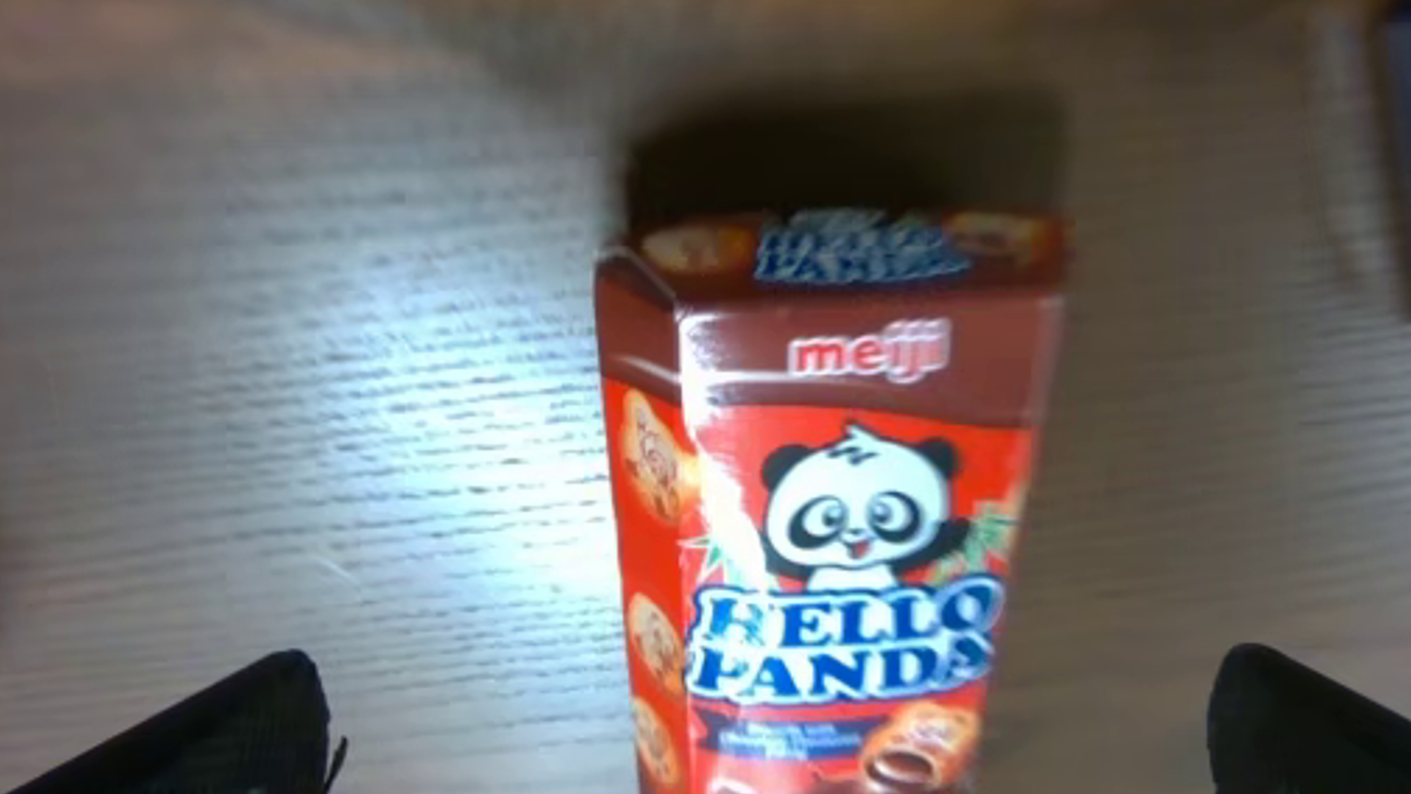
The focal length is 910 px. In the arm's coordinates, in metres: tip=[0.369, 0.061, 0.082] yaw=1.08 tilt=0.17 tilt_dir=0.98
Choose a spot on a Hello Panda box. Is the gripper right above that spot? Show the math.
Hello Panda box: pixel (828, 336)
Going straight down, the gripper lands at: (701, 471)
Offset right in the image: about 0.019 m
Offset up in the image: about 0.022 m
Image right, in the arm's axes = (cos(yaw), sin(yaw)) = (cos(1.08), sin(1.08)) = (0.471, 0.882)
Image up, in the arm's axes = (-sin(yaw), cos(yaw)) = (-0.882, 0.471)
Move = offset right * image right + offset up * image up = 0.019 * (0.471, 0.882) + 0.022 * (-0.882, 0.471) = (-0.010, 0.027) m
New position = tip + move = (0.369, 0.061) + (-0.010, 0.027) = (0.359, 0.088) m
Length of the move = sqrt((-0.010)^2 + 0.027^2) = 0.029 m
Lined up (within 0.02 m)? 0.029 >= 0.02, so no
